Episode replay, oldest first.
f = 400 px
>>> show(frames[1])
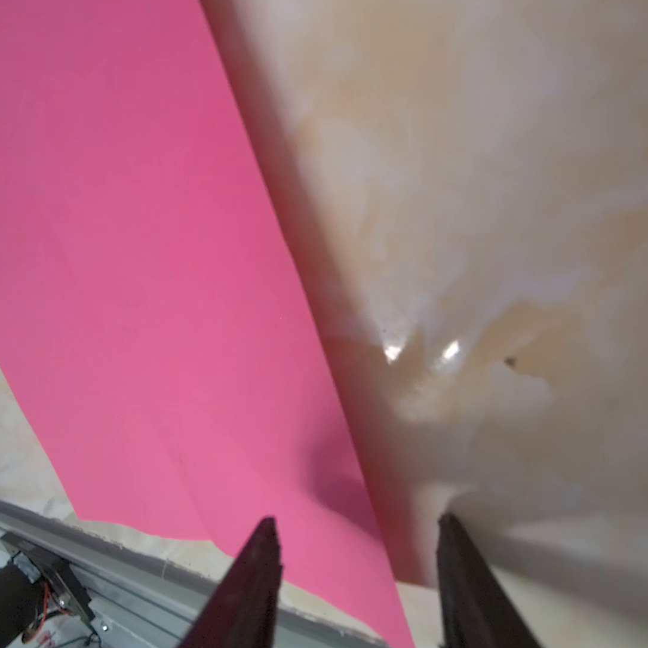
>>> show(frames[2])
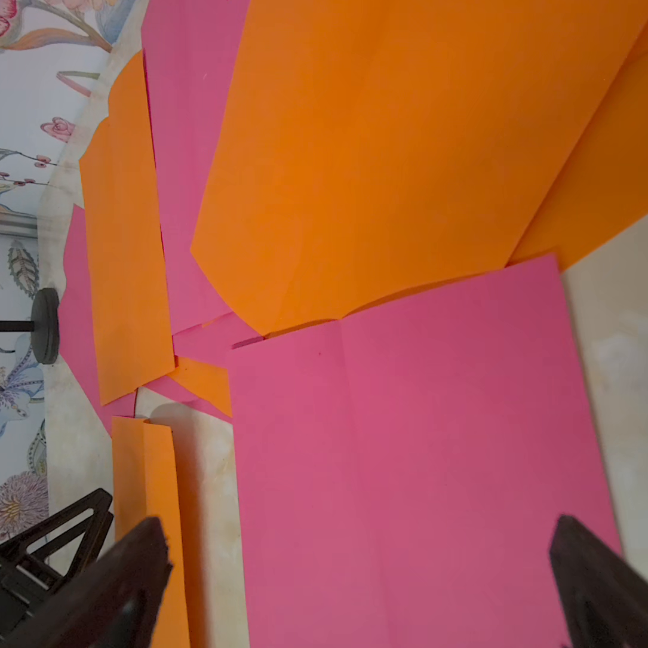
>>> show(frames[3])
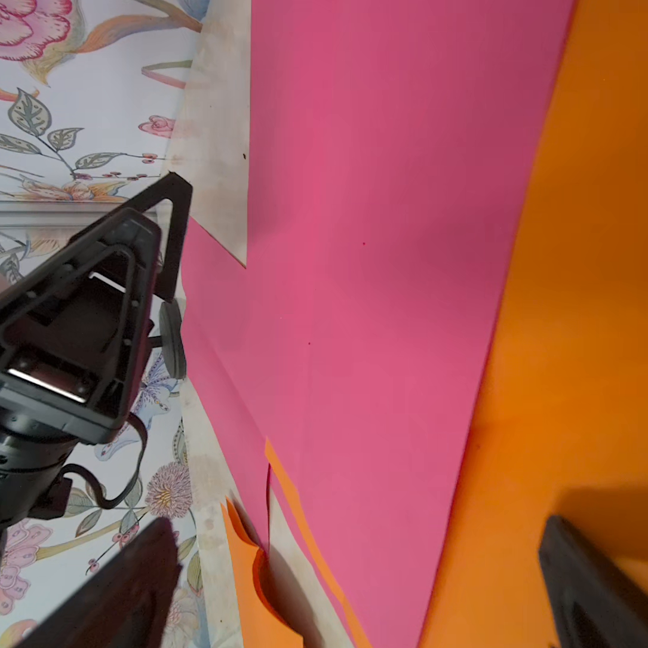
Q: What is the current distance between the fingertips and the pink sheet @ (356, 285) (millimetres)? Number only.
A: 85
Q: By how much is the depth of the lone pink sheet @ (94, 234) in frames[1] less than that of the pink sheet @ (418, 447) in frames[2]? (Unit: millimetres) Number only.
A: 67
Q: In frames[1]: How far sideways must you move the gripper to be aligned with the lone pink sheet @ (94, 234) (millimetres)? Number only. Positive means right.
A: -74
